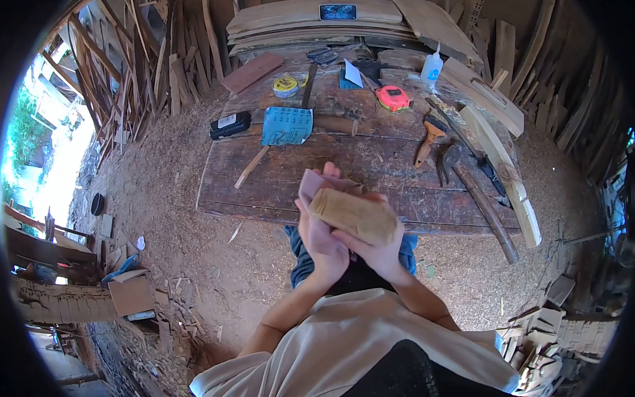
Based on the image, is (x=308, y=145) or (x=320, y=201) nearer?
(x=320, y=201)

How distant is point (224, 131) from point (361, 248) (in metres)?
0.391

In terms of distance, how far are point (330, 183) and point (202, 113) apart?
1796mm

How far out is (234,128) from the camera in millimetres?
435

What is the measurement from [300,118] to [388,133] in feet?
0.629

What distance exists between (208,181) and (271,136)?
172 millimetres

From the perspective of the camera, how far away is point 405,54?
0.511 m

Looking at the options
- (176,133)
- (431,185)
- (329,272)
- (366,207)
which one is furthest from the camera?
(176,133)

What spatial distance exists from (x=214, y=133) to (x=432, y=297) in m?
0.589

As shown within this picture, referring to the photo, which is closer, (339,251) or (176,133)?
(339,251)

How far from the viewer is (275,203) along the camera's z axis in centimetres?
39.4

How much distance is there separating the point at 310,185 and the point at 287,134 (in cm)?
18.4

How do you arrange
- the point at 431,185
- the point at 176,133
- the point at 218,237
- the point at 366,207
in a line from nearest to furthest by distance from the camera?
the point at 366,207, the point at 431,185, the point at 218,237, the point at 176,133

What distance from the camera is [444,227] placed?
0.357 m

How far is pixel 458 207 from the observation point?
363mm

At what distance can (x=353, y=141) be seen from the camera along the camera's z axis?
41.9cm

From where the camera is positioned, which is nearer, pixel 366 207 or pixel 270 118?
pixel 366 207

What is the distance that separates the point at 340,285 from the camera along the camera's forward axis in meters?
0.445

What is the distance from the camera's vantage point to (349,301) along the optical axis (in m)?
0.405

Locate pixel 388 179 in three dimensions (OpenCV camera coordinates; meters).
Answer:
(0.137, -0.036, 0.391)

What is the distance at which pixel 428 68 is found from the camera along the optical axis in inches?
16.37

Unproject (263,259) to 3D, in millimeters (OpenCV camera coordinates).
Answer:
(-331, 377, 1226)

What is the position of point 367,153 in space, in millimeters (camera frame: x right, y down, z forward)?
(101, -90, 408)
